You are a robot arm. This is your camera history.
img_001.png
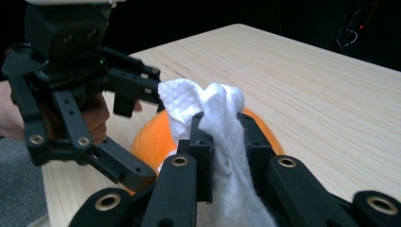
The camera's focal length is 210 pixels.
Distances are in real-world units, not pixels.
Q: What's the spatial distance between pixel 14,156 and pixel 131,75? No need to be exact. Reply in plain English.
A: They're about 144 cm apart.
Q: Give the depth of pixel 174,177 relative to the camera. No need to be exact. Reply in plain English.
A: 6 cm, roughly.
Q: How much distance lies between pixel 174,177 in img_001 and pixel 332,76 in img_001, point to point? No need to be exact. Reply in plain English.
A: It comes to 44 cm.
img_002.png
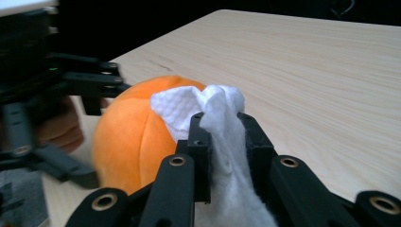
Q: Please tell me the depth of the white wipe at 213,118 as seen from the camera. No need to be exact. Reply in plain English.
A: Around 9 cm.
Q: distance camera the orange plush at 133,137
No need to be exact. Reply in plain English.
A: Roughly 11 cm from the viewpoint.
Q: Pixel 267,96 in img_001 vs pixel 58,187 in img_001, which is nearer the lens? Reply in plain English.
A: Pixel 58,187 in img_001 is closest.
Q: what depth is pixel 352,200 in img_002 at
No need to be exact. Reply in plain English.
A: 17 cm from the camera.
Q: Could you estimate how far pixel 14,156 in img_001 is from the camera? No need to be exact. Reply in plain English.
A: Approximately 117 cm.
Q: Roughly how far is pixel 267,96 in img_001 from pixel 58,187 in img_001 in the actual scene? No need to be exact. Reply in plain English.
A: Estimated: 33 cm.
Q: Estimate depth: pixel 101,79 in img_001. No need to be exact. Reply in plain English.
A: The depth is 17 cm.
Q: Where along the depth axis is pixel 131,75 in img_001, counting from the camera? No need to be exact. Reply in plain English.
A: Approximately 18 cm.
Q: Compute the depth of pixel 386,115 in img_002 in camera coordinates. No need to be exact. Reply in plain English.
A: It's roughly 23 cm from the lens.
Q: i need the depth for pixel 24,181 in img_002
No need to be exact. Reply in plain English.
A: It's about 121 cm away.
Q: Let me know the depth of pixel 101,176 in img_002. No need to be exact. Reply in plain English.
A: I'd estimate 11 cm.
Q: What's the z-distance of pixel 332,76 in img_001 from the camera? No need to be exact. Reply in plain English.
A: About 40 cm.
